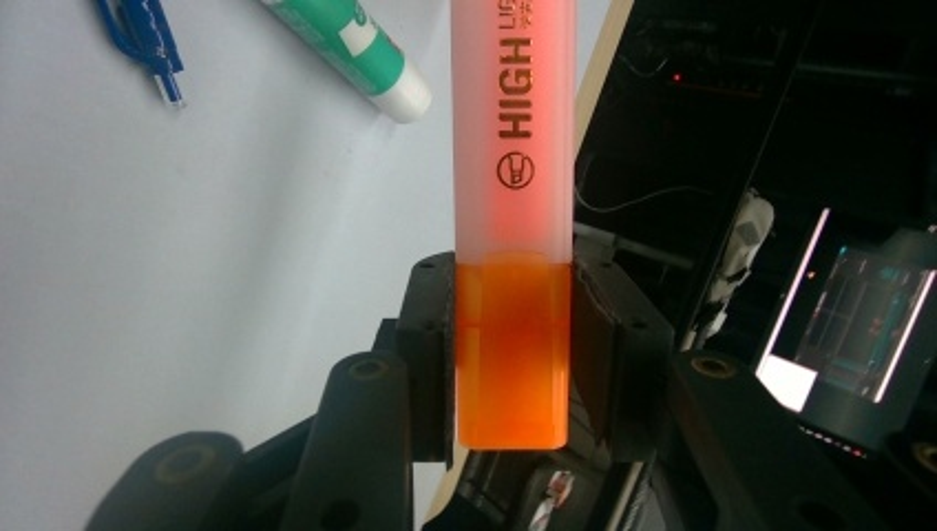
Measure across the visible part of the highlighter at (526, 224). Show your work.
True size ≈ 2.0 cm
Opposite edges: (456, 224), (571, 224)
Apparent size = 571 - 456 = 115 px
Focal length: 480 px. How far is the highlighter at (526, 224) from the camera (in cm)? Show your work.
Depth = focal length · true size / apparent size = 480 · 2.0 / 115 = 8.3 cm
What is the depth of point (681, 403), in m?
0.06
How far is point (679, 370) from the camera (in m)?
0.06
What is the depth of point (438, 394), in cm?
7.0
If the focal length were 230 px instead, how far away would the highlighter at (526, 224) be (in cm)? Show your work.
Depth = focal length · true size / apparent size = 230 · 2.0 / 115 = 4.0 cm
